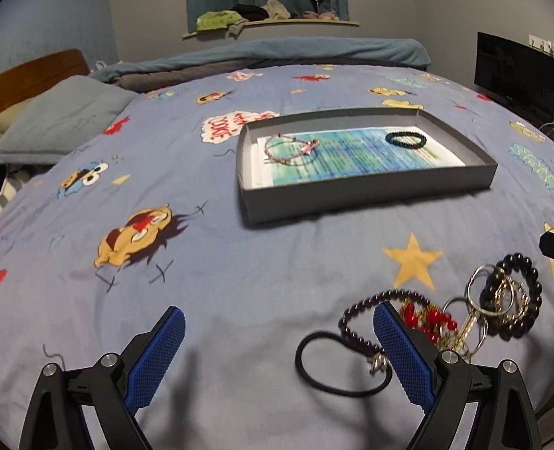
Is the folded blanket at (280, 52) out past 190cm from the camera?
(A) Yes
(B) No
B
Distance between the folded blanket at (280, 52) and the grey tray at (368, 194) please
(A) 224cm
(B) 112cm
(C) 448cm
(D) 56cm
B
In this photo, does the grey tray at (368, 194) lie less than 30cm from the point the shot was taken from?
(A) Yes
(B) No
A
